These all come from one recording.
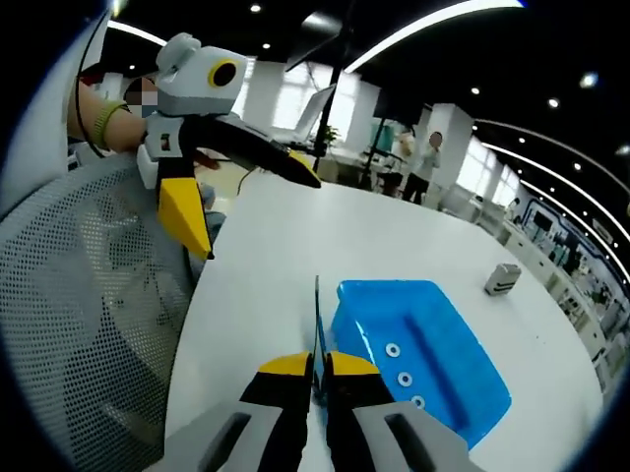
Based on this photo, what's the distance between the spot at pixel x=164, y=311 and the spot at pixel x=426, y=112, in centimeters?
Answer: 501.0 centimetres
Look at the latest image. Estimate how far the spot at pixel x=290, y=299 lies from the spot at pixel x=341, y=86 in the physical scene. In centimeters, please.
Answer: 435.1 centimetres
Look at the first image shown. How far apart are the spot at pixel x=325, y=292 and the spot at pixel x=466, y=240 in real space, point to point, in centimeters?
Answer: 60.8 centimetres
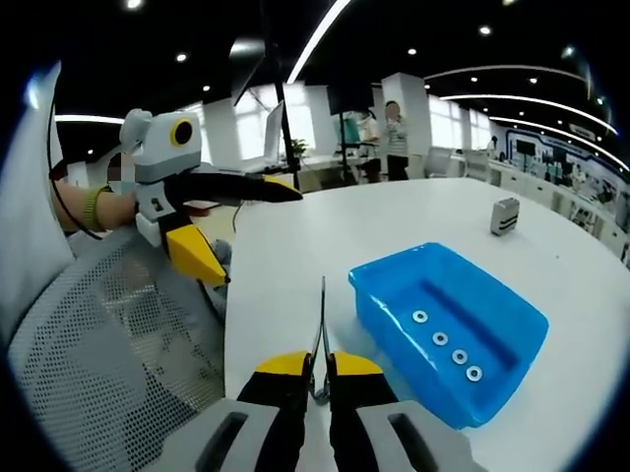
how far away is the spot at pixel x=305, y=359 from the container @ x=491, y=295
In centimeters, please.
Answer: 17.6 centimetres
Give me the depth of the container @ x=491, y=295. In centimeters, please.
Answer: 14.1 centimetres
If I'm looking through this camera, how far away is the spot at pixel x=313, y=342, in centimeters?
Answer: 18.2 centimetres
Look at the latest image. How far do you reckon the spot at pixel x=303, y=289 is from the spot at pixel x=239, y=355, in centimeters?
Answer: 11.5 centimetres
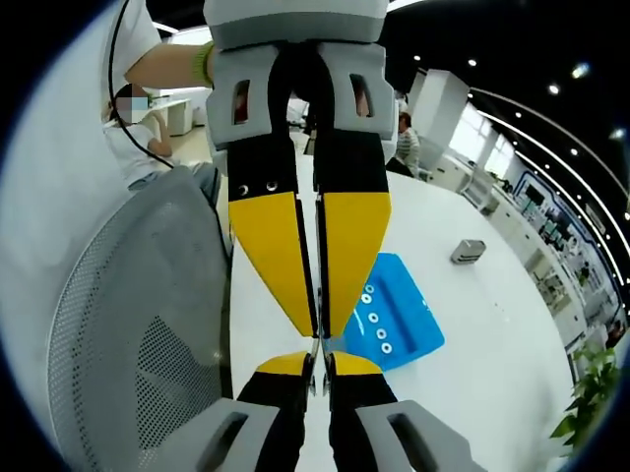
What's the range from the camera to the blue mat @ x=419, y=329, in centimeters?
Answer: 25.6 centimetres
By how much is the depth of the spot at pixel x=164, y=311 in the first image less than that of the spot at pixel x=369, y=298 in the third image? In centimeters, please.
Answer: 15.5 centimetres
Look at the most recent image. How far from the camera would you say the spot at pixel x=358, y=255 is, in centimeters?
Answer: 6.4 centimetres
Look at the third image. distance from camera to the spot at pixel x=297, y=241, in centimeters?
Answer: 6.5 centimetres
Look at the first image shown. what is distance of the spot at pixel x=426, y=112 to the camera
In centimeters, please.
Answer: 327.6 centimetres
